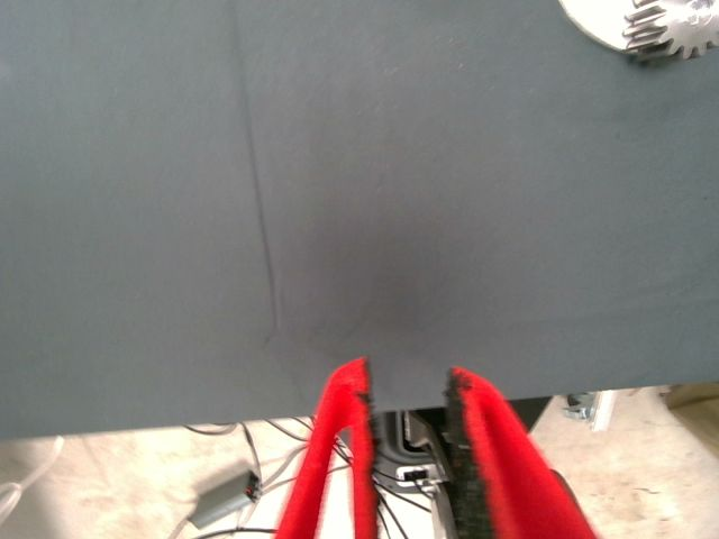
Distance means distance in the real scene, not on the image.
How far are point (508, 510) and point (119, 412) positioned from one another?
0.33m

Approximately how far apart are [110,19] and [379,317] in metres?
0.23

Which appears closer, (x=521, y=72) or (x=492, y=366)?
(x=521, y=72)

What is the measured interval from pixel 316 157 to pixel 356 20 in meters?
0.08

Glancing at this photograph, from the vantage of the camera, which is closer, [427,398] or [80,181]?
[80,181]

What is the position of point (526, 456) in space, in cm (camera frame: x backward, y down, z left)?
(-7.2, 3.0, -2.6)

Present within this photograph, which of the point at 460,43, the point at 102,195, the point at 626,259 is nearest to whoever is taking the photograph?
the point at 460,43

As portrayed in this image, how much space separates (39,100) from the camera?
0.809 ft

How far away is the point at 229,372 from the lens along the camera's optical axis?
31.3 centimetres

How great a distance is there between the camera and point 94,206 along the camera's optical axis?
0.881 ft

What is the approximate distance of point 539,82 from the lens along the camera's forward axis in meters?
0.25

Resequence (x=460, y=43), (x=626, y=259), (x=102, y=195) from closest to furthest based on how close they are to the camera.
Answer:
(x=460, y=43), (x=102, y=195), (x=626, y=259)

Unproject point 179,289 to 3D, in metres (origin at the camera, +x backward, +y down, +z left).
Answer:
(-0.290, 0.009, 0.124)

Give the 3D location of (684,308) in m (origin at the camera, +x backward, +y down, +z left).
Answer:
(-0.311, 0.024, -0.227)

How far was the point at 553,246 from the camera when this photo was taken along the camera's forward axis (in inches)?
11.43

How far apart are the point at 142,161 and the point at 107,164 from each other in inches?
0.83

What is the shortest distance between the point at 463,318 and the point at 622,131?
153 mm

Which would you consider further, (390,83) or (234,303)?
(234,303)

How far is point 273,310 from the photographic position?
0.978ft

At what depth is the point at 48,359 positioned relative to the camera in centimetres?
30.4

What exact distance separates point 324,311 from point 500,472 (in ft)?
0.76

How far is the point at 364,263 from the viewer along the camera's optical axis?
28.9cm

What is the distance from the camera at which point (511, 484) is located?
7.2 cm
